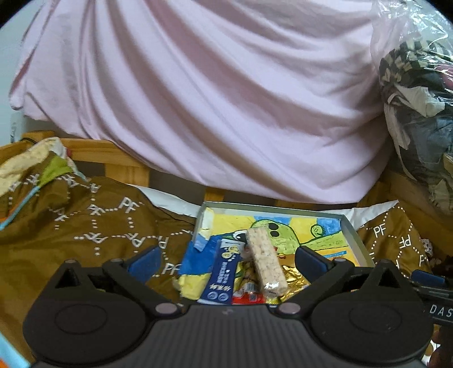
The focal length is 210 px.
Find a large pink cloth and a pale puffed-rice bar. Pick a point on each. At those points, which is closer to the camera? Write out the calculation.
Large pink cloth: pixel (212, 93), depth ≈ 43.0 cm
Pale puffed-rice bar: pixel (265, 262), depth ≈ 30.0 cm
Compare the depths: 30.0 < 43.0
Answer: pale puffed-rice bar
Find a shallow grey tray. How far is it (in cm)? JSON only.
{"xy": [350, 229], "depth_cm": 43.1}
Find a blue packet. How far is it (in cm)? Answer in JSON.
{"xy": [222, 279], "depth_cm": 29.5}
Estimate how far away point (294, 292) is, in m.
0.286
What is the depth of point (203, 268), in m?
0.339
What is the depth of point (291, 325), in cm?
5.1
